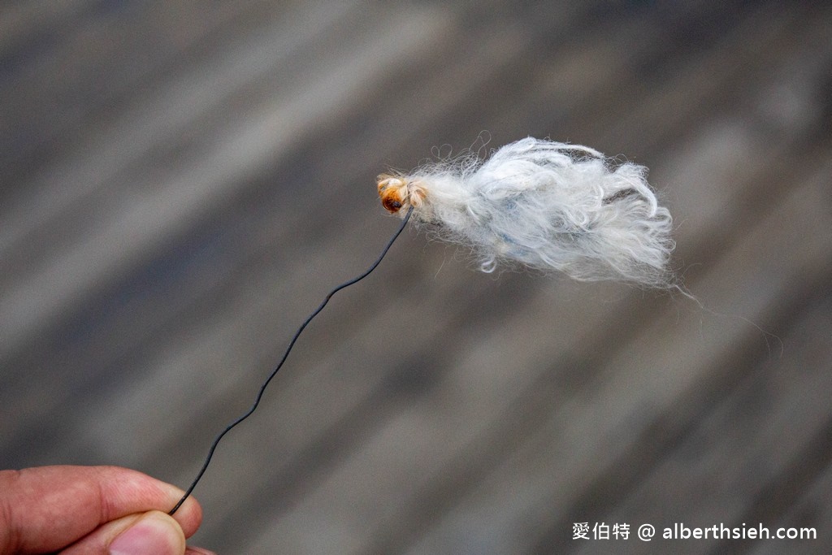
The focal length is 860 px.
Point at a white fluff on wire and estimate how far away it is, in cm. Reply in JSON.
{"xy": [544, 210], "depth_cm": 16.8}
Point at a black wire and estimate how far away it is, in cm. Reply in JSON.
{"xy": [283, 361], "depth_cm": 15.4}
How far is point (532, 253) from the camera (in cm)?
17.2
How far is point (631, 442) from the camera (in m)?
0.222
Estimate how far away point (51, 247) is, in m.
0.231
